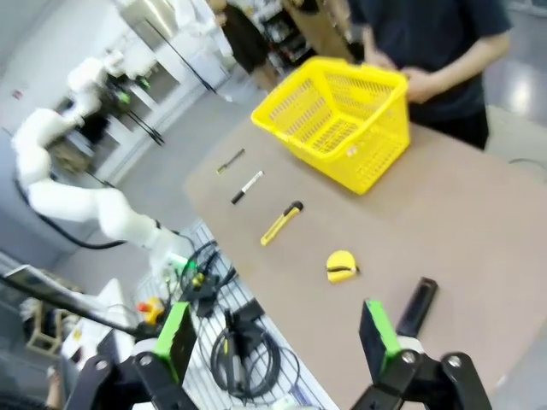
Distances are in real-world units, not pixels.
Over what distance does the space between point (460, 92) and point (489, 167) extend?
0.299 m

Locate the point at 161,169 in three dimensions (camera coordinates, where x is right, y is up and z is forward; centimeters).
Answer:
(-138.6, 51.4, 363.2)

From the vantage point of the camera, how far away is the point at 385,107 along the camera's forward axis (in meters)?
0.555

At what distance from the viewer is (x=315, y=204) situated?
77.3 centimetres

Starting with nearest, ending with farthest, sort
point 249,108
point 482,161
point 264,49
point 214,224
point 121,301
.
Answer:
point 482,161 → point 214,224 → point 121,301 → point 264,49 → point 249,108

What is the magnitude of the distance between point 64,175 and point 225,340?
3991 millimetres

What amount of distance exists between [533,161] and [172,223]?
288.5 centimetres

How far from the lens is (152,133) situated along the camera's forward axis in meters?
4.148

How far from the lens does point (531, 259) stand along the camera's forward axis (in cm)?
41.5

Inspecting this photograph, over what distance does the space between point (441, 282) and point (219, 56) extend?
14.551ft

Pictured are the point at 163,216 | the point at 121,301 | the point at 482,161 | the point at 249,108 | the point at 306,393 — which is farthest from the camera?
the point at 249,108

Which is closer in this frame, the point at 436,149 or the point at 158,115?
the point at 436,149

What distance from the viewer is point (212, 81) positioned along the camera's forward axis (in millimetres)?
4243

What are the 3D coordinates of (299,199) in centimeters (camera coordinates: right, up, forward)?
(6.8, 3.1, 81.2)

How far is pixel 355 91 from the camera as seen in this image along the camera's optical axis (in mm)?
730

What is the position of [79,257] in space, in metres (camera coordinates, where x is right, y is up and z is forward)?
(-2.742, -0.656, 3.770)

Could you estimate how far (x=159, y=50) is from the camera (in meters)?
3.613

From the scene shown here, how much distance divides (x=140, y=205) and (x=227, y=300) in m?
2.878

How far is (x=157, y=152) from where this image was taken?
4.030 metres

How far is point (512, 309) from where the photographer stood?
0.398 metres

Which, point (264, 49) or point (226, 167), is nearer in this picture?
point (226, 167)

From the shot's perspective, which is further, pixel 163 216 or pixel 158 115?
pixel 158 115

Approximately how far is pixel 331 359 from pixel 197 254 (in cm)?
71.1
